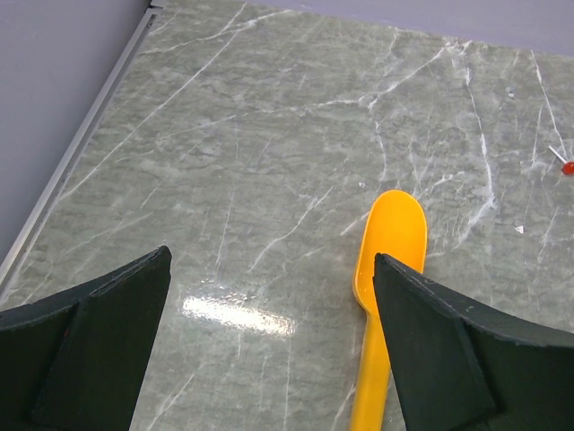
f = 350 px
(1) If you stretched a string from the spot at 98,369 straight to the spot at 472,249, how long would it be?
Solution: 37.0 cm
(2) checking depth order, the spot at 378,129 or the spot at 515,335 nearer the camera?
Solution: the spot at 515,335
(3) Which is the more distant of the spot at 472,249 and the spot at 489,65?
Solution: the spot at 489,65
